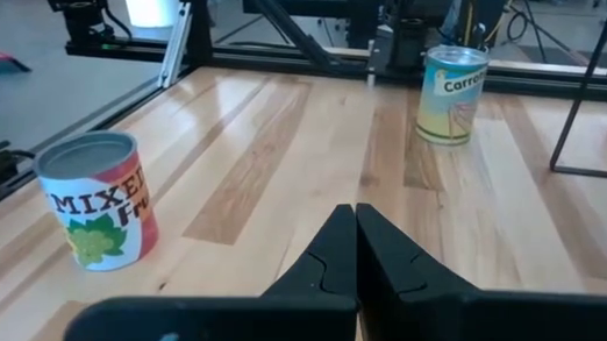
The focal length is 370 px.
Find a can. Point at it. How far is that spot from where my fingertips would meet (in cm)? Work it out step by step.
Where the fingertips would meet: pixel (348, 221), depth ≈ 10.9 cm
Can: pixel (87, 168), depth ≈ 25.3 cm
Ahead = object depth - fingertip depth = 25.3 - 10.9 = 14.4 cm
Right of the fingertips ≈ -16.4 cm
Down from the fingertips ≈ -1.1 cm
Total distance = √(ahead² + right² + down²) = √(14.4² + (-16.4)² + (-1.1)²) = 21.9 cm
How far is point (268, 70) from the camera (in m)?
0.659
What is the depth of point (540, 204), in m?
0.352
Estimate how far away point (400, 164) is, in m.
0.408
